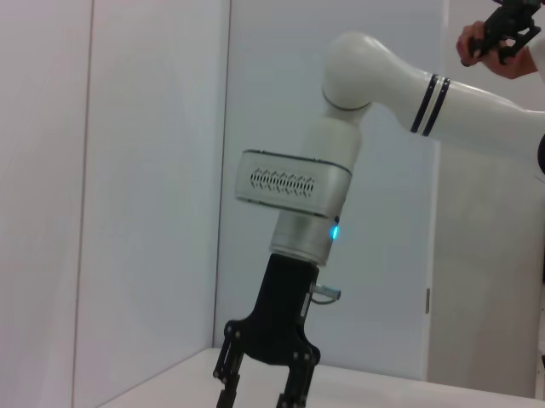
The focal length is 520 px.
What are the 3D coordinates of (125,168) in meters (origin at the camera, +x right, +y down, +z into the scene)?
(-0.191, -0.052, 0.703)

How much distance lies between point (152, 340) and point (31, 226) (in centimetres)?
31.3

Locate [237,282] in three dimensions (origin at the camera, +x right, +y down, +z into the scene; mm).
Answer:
(-57, 145, 986)

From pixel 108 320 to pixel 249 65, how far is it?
1.746 feet

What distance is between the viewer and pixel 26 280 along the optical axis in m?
0.550

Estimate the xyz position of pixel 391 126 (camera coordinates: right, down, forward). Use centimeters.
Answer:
(21.4, -14.0, 89.9)

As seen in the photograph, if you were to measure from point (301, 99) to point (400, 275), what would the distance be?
361mm

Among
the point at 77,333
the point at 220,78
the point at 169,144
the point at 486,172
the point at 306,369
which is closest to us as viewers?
the point at 306,369

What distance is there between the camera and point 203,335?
962 millimetres

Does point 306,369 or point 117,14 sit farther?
point 117,14

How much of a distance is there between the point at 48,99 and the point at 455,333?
5.243ft

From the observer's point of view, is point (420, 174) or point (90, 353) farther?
point (420, 174)

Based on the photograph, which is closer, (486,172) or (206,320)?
(206,320)

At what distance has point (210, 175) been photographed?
94.9cm

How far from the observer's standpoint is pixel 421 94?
516 mm

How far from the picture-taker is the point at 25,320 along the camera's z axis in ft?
1.811

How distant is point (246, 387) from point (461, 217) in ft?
4.021

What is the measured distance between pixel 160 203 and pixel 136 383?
10.55 inches

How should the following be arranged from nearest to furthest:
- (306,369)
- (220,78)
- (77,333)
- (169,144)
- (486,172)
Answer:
1. (306,369)
2. (77,333)
3. (169,144)
4. (220,78)
5. (486,172)

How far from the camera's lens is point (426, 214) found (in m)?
0.890

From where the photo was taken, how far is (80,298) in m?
0.633

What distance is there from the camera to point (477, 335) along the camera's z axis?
69.70 inches

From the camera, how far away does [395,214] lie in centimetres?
90.0
